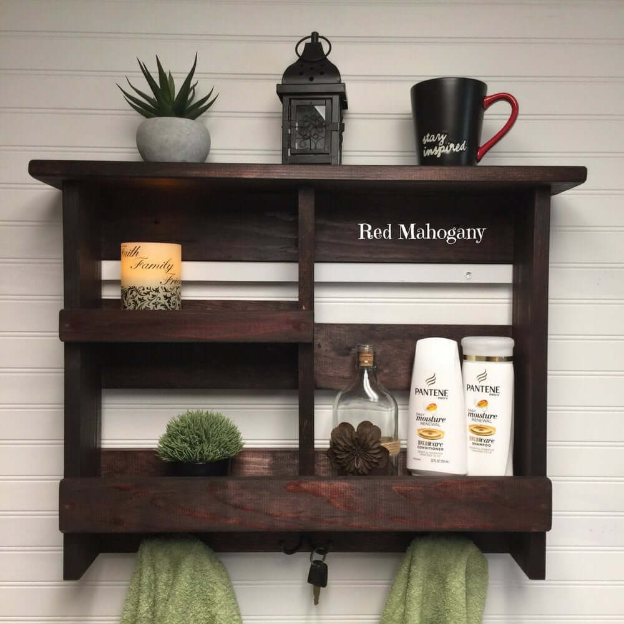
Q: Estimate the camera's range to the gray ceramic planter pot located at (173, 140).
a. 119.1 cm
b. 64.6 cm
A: a
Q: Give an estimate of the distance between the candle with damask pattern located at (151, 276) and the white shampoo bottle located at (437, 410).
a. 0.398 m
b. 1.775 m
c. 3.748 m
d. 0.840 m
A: a
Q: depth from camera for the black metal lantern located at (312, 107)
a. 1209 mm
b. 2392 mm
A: a
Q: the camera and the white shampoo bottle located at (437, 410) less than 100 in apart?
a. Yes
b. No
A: a
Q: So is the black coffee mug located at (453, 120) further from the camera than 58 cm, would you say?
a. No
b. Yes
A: b
